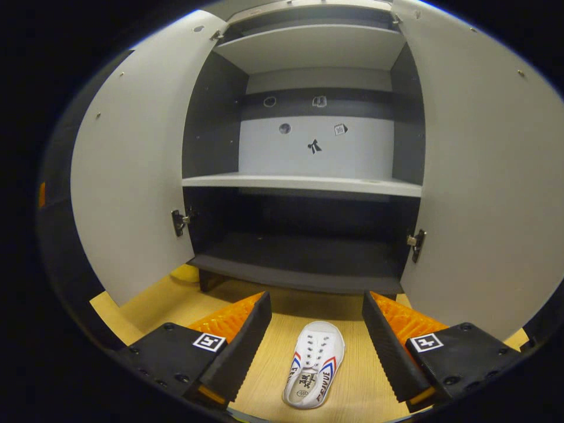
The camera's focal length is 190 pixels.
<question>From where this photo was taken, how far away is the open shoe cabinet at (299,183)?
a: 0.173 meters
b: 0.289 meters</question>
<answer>b</answer>
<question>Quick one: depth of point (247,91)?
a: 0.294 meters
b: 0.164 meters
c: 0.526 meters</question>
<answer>c</answer>
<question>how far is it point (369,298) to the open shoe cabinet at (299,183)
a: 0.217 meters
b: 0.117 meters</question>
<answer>a</answer>
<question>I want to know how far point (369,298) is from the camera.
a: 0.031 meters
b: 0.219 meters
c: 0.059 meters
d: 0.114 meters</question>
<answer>d</answer>
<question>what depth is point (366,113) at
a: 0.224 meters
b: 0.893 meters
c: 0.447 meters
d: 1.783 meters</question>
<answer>c</answer>
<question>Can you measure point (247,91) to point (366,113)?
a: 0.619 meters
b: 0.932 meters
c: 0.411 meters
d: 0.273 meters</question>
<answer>c</answer>
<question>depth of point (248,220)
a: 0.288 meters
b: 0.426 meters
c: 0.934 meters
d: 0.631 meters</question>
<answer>d</answer>
